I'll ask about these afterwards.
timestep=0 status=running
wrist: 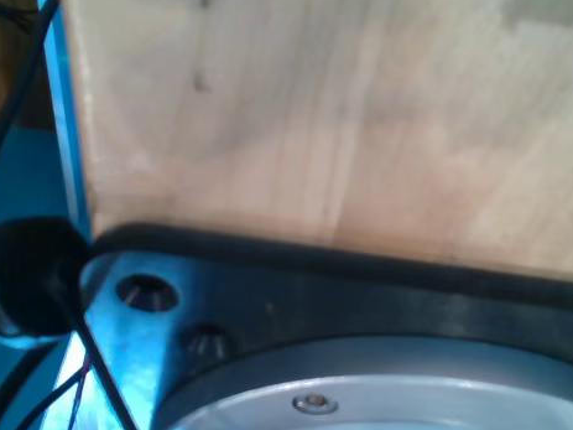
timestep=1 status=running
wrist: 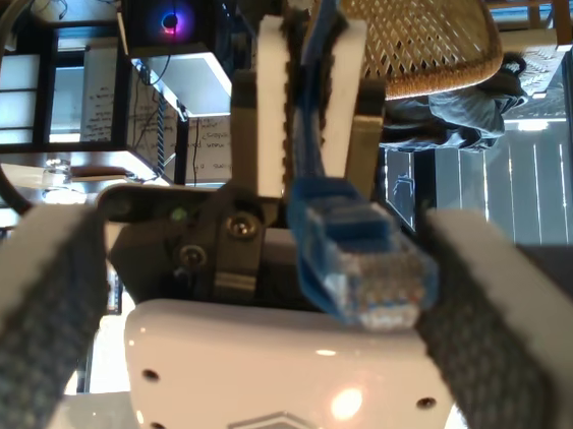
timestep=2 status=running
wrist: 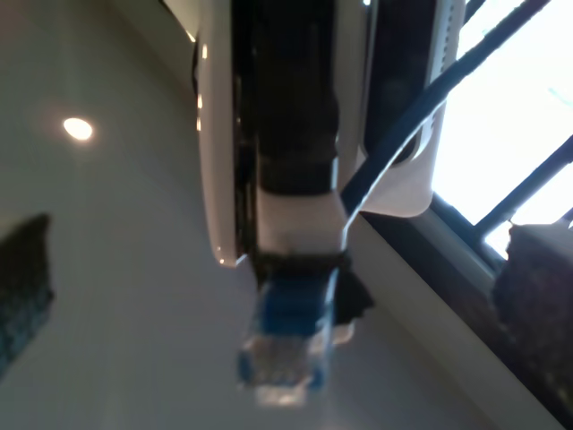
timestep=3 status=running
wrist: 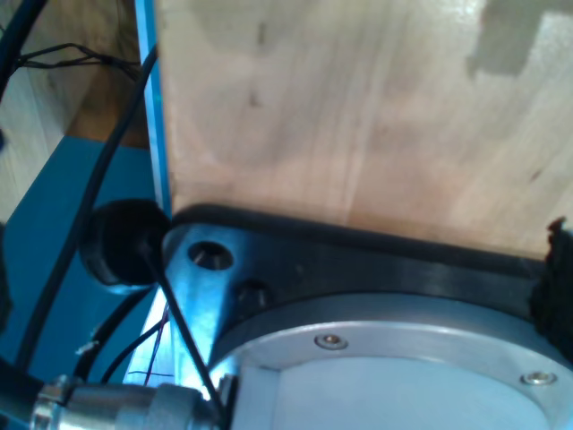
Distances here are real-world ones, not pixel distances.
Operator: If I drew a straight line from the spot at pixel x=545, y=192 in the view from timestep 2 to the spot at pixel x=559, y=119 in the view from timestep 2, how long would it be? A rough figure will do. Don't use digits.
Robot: three hundred twenty-one millimetres
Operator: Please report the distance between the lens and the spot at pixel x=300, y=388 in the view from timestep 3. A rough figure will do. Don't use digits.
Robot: one hundred forty millimetres
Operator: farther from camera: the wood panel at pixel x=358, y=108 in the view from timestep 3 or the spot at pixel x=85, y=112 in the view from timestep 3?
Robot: the spot at pixel x=85, y=112 in the view from timestep 3
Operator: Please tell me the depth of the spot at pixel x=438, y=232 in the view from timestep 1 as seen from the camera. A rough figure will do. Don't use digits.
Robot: one hundred twenty-one millimetres
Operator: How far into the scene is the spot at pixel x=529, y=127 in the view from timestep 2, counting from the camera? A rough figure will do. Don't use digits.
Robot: two thousand four hundred seventy-three millimetres
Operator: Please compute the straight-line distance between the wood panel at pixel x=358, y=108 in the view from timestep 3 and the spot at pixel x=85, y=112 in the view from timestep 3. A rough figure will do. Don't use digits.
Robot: one thousand four hundred fifteen millimetres
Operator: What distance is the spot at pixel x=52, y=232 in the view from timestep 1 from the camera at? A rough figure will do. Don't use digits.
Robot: one hundred fourteen millimetres
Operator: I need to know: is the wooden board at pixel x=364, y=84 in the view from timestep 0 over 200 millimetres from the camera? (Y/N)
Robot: N
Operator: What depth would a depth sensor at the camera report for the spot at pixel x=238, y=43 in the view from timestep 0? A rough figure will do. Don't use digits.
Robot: one hundred six millimetres
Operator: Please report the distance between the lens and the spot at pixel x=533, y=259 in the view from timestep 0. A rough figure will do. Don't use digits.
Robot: one hundred thirty-three millimetres
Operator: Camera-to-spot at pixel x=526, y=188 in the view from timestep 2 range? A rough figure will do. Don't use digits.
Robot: two thousand four hundred fifty-nine millimetres
